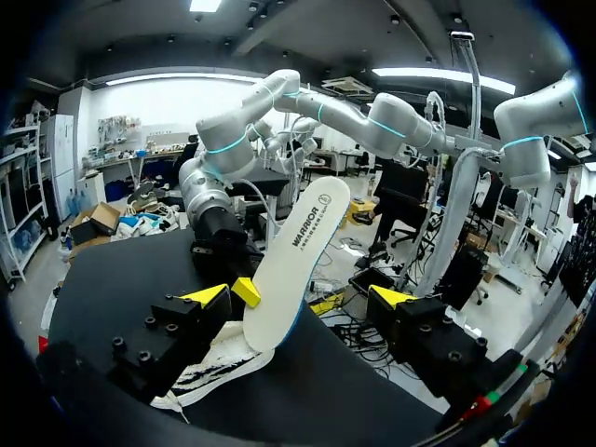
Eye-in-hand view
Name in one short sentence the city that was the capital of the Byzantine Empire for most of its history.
Constantinople was the capital of the Byzantine Empire for most of its history.
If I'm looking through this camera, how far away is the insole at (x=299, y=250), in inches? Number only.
8.9
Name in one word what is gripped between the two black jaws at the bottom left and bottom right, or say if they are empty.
Nothing
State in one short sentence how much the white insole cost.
I can't tell the insole's price from a photo.
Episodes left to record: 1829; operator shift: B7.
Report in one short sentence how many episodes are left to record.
There are 1829 episodes left to record.
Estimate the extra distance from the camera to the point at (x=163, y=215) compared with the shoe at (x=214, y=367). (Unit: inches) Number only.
35.0
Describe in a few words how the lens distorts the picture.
Wide fisheye distortion with dark corners.
